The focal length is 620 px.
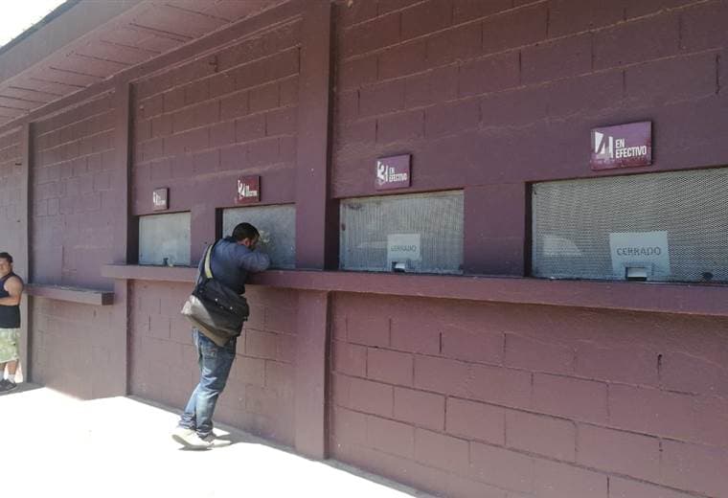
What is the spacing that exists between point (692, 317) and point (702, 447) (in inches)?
23.0

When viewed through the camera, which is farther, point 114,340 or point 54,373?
point 54,373

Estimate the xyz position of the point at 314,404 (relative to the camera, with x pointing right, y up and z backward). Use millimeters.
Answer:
(-359, -1134, -4508)

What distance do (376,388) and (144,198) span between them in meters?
3.79

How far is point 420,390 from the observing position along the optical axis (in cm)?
392

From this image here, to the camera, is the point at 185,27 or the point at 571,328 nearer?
the point at 571,328

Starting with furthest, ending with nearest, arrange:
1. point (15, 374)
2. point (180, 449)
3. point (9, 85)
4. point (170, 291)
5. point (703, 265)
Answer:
point (15, 374) > point (9, 85) > point (170, 291) > point (180, 449) > point (703, 265)

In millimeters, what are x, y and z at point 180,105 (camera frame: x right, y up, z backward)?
(-1832, 1430, -6180)

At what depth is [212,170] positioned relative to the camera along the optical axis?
5734mm

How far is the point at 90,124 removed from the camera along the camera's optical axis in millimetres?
7621

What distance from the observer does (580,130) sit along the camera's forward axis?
3240 mm

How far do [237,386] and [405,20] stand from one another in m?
3.28

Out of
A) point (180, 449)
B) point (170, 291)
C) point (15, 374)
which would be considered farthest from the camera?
point (15, 374)

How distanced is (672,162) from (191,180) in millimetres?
4375

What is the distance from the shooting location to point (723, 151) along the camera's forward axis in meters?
2.78

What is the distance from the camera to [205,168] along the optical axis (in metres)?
5.81

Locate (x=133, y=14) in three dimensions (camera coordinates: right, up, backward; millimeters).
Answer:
(-1914, 1946, -5141)

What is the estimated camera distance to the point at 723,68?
2783 mm

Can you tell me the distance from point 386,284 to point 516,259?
34.5 inches

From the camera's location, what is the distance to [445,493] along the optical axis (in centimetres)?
375

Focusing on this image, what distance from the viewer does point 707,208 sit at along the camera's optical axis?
290 centimetres

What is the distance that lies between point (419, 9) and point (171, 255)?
145 inches

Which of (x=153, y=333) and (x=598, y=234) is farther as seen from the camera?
(x=153, y=333)
